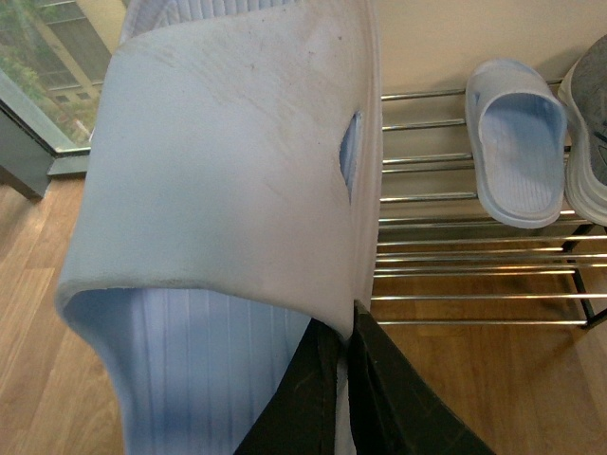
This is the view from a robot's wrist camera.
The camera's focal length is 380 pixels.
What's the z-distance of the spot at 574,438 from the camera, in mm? Roughly 604 mm.
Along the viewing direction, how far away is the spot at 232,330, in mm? Roughly 129 mm.
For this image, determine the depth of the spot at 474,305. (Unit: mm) Roughly 737 mm.
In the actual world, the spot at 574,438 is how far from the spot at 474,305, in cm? Roughly 25.1 cm.
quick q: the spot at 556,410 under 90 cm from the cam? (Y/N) Y.
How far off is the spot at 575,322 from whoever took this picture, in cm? Roughly 68.2 cm.
